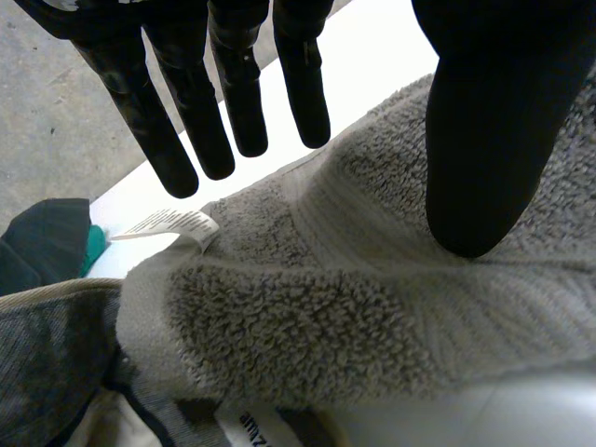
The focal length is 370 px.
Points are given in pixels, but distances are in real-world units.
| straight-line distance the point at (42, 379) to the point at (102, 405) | 3 centimeters |
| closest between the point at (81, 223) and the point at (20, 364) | the point at (20, 364) |
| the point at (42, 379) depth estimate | 10 centimeters |
